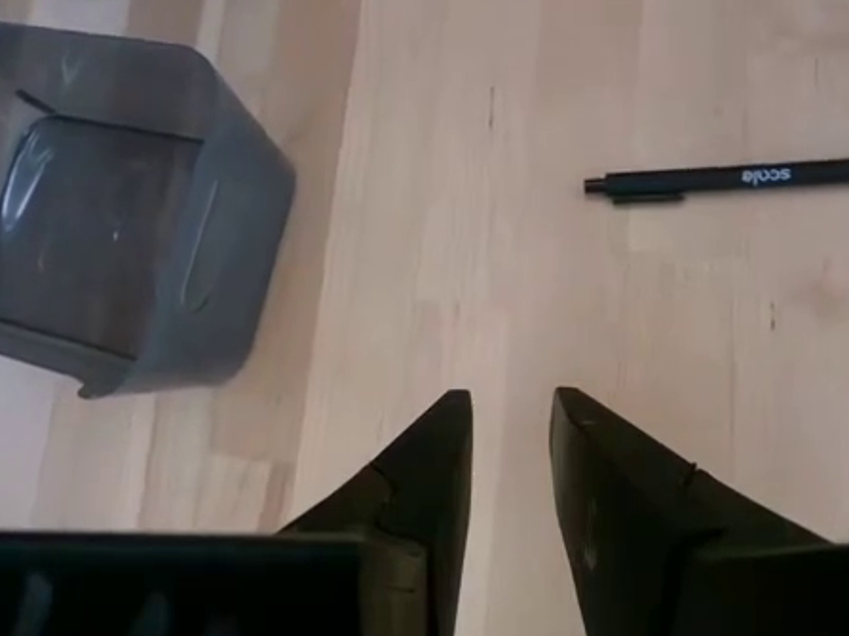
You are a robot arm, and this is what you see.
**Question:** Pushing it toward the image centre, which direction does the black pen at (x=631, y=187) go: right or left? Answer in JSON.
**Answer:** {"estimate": "left"}

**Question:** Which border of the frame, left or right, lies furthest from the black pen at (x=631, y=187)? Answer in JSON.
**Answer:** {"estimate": "left"}

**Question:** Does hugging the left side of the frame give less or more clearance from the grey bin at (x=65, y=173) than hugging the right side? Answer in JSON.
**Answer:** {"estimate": "less"}

